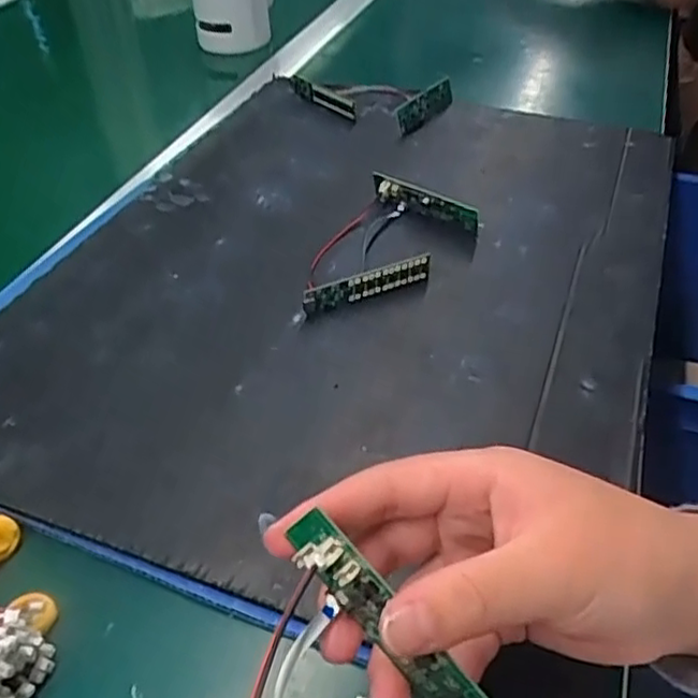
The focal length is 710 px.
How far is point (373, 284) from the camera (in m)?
0.42
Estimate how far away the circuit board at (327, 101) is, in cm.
60.7
